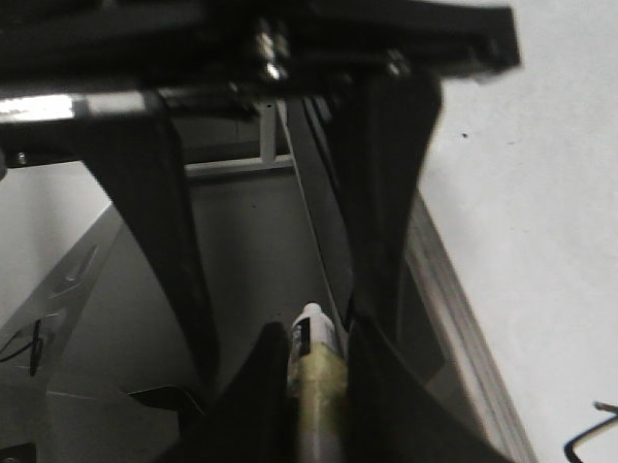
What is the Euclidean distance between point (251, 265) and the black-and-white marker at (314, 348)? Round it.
~123 centimetres.

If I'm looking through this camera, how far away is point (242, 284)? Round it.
~131 centimetres.

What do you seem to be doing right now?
I seem to be gripping or reaching for a slim, pen-like object with my gripper.

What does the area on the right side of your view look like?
It is a plain, pale whitish surface with a few small dark specks on it.

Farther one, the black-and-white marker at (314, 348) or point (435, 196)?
Point (435, 196).

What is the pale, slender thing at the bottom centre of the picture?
It looks like a marker or pen with a white tip, a dark band and a pale body.

